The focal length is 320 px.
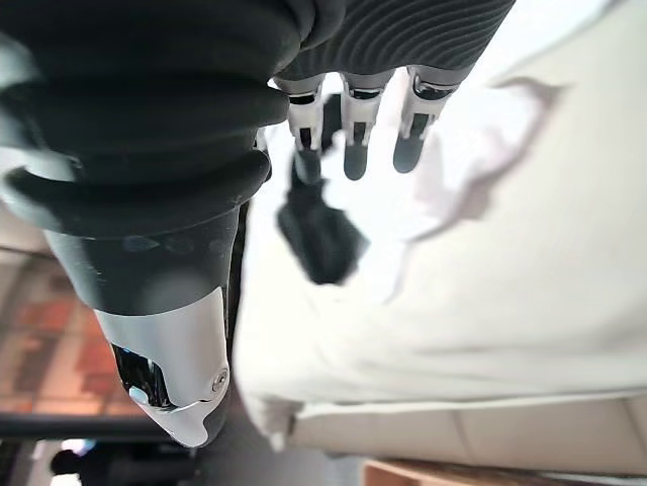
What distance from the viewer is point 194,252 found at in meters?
0.07

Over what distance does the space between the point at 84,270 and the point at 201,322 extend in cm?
2.6

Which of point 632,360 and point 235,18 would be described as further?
point 632,360

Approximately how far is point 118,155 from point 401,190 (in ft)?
0.94

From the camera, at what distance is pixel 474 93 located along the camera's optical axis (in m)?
0.29

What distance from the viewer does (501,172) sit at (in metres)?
0.28

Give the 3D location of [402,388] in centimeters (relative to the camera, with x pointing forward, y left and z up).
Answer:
(48.0, -13.9, -19.7)

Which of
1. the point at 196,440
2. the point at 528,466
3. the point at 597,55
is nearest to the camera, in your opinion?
the point at 196,440

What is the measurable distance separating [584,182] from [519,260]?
2.97 inches

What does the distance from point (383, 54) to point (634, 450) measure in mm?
465

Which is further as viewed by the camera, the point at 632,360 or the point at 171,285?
the point at 632,360

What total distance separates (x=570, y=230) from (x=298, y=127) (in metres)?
0.24

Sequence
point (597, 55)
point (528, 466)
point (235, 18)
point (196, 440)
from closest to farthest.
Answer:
point (235, 18)
point (196, 440)
point (597, 55)
point (528, 466)

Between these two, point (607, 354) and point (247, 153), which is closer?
point (247, 153)

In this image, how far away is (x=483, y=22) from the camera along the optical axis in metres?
0.08

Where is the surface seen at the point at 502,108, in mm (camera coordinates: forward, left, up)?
(271, -162, 125)

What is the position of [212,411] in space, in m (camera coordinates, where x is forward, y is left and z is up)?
(0.095, 0.029, -0.046)

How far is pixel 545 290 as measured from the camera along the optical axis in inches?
10.85

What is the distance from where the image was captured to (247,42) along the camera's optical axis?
5.2cm

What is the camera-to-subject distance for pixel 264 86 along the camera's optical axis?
0.06 metres

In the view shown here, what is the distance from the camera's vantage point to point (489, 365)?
363 millimetres

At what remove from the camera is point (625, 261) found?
0.761 feet

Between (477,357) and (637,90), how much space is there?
0.894ft
